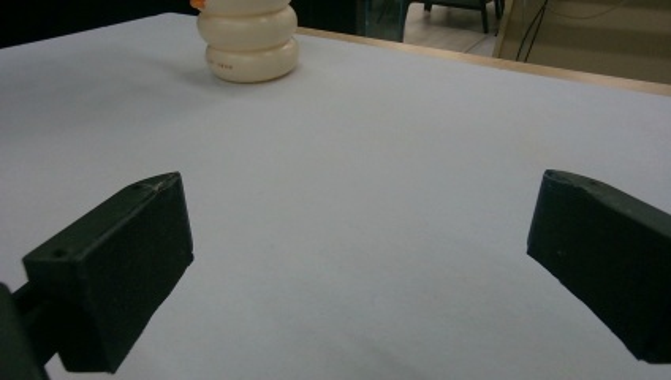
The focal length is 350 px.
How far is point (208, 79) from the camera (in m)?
0.38
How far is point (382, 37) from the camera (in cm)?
200.9
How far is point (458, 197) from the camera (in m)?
0.21
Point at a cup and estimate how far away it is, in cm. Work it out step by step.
Position in the image: (249, 40)
Endpoints: (204, 41), (296, 41)
Apparent span = 296 − 204 = 92 px
Actual span ≈ 9.3 cm
Distance from the camera = focal length × actual span ÷ apparent span = 350 × 9.3 ÷ 92 = 35.4 cm
